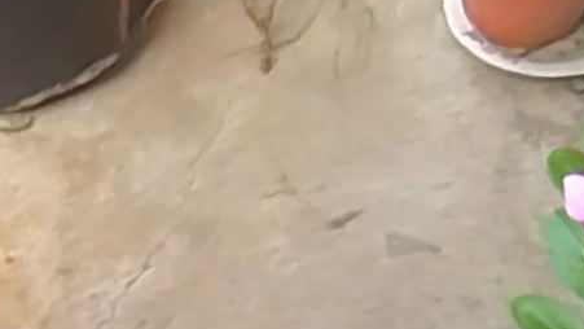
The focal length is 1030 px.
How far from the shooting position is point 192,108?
843 mm

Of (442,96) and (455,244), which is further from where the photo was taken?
(442,96)

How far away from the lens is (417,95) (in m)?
0.846

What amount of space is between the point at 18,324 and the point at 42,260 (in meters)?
0.052

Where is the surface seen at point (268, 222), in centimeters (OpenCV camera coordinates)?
(-1.8, 4.4, 78.3)

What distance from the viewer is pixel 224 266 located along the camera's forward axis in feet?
2.500

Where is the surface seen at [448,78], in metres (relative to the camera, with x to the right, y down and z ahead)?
(0.128, -0.071, 0.854)

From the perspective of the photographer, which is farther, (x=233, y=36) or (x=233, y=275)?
(x=233, y=36)

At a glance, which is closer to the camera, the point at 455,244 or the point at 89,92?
the point at 455,244

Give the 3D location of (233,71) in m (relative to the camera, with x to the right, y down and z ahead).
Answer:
(-0.049, -0.078, 0.864)

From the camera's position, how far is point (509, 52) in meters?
0.851

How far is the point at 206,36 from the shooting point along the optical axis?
34.93 inches

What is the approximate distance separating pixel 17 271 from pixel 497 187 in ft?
1.203

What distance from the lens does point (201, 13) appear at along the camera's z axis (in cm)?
90.2

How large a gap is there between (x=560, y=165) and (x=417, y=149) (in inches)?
17.35

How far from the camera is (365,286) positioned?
0.751 m

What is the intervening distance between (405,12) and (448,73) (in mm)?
76

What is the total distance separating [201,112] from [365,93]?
136 millimetres

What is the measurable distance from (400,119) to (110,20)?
0.245m

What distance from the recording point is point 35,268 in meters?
0.766

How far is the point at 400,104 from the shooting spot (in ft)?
2.763
